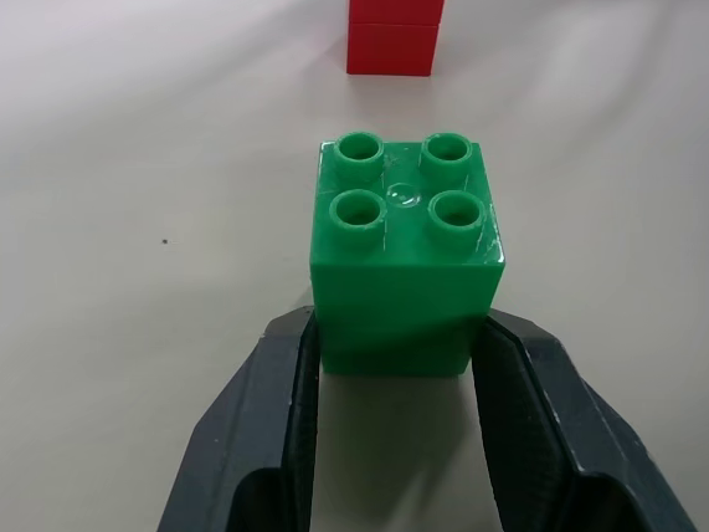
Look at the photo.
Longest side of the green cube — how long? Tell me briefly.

Around 0.046 meters, longest side.

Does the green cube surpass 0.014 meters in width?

Yep

